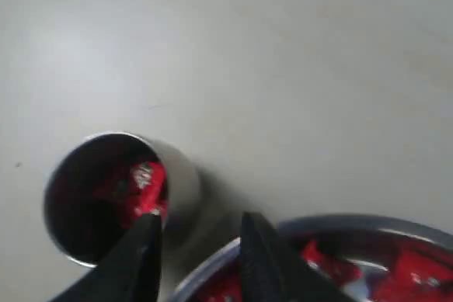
Tell me the along-axis distance from the gripper's tips to the steel bowl at pixel (367,240). Answer in cm. Just the number.
6.7
Where does the steel bowl at pixel (367,240) sit, left or right, with respect to the gripper?
right
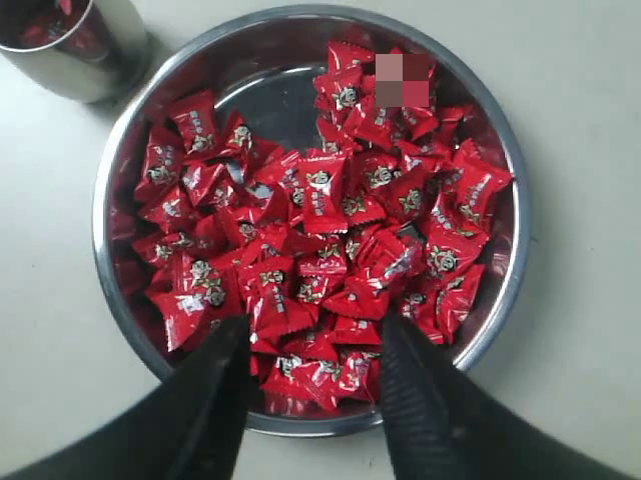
Tell me the along-axis distance from the gripper's tips to the steel bowl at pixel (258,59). Answer in cm. Just the number.
21.4
Where does the small steel cup at pixel (98,59) sit, left or right, with respect to the gripper?
left
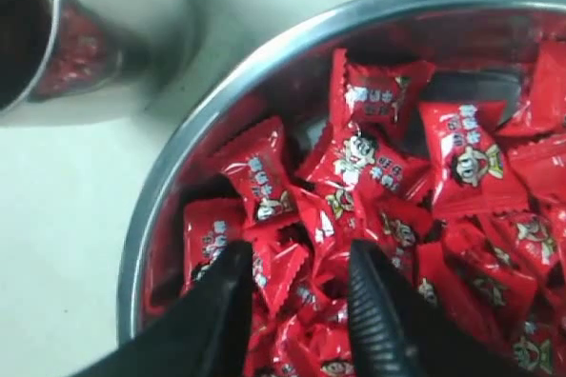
Tell me the along-axis distance from the gripper's tips to the red candy at pixel (367,92). Answer in cm. Just the number.
4.0
Where does the red candy at pixel (367,92) sit, left or right, with respect to the gripper?
right
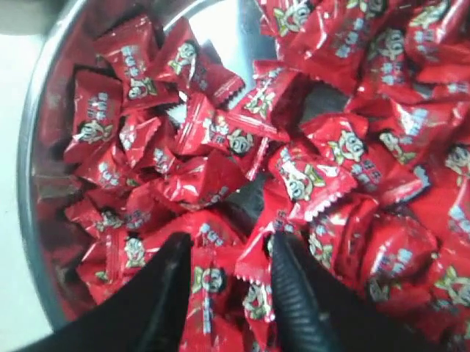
Tell me the along-axis distance from the gripper's tips to the red candy at pixel (129,48). Answer in cm. Just the number.
7.8
Where does the red candy at pixel (129,48) sit, left or right, with respect to the gripper?
left
